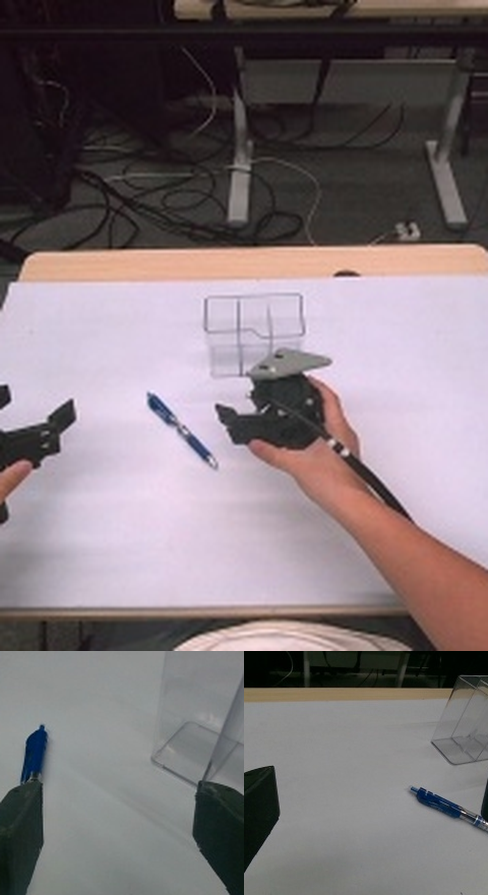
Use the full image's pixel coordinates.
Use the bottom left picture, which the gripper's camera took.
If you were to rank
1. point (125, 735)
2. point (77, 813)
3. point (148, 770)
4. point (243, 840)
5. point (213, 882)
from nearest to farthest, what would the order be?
point (243, 840), point (213, 882), point (77, 813), point (148, 770), point (125, 735)

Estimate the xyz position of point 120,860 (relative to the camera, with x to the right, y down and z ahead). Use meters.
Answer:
(-0.001, 0.051, 0.168)

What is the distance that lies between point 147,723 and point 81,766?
2.73 inches

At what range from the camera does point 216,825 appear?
0.089 m

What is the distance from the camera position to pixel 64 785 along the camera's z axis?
20.1 centimetres

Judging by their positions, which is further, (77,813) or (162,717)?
(162,717)

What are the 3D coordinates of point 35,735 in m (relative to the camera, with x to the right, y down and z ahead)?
(-0.067, -0.029, 0.224)

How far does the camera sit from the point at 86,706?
0.257 m

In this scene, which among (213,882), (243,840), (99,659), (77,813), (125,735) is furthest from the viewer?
(99,659)

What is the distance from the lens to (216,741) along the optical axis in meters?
0.233

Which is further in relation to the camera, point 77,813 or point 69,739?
point 69,739

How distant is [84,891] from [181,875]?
0.055 metres

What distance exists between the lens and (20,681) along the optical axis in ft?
0.921

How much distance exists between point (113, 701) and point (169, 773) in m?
0.091

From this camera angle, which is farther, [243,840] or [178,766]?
[178,766]

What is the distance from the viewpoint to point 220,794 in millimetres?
92

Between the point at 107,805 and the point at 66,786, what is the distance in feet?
0.105

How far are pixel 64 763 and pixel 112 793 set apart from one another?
4.5cm

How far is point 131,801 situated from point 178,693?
12.5 centimetres

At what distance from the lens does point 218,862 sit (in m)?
0.086

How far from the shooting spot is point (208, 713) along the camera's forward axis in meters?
0.253

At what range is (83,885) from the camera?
0.517 ft

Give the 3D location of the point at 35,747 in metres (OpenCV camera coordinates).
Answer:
(-0.065, -0.019, 0.215)
